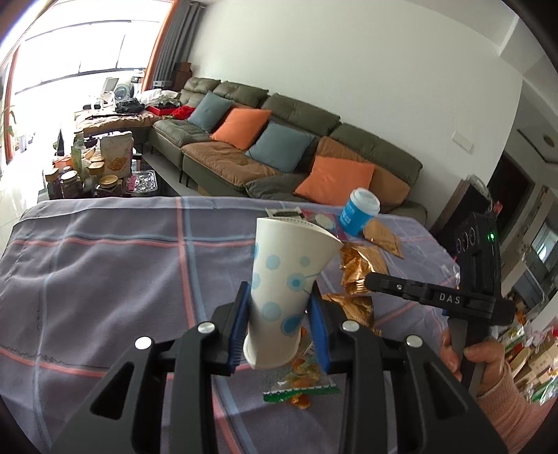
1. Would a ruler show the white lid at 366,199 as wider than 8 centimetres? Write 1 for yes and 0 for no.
0
